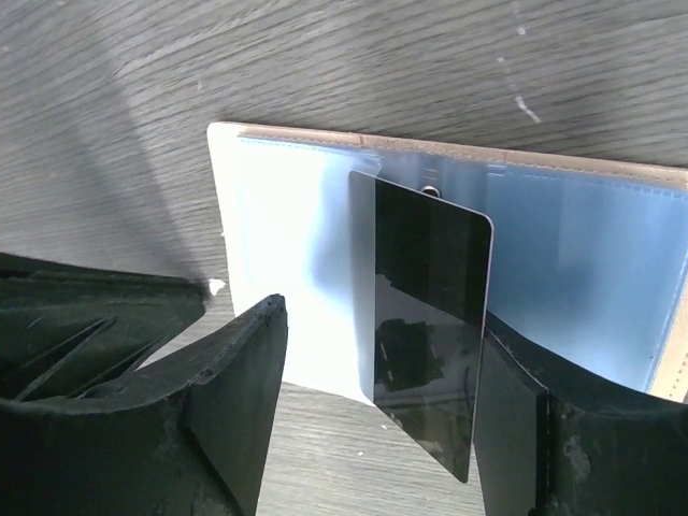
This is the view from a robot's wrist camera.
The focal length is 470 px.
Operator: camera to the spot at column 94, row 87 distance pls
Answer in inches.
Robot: The spot at column 94, row 87 sits about 7.5 in away.
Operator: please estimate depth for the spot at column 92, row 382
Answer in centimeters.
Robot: About 18.7 cm from the camera.
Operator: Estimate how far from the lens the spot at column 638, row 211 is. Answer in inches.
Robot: 4.4 in.
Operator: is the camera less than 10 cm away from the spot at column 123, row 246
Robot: no
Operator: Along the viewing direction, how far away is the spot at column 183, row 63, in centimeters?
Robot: Estimated at 16.5 cm.
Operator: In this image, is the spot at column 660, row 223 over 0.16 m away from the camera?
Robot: no
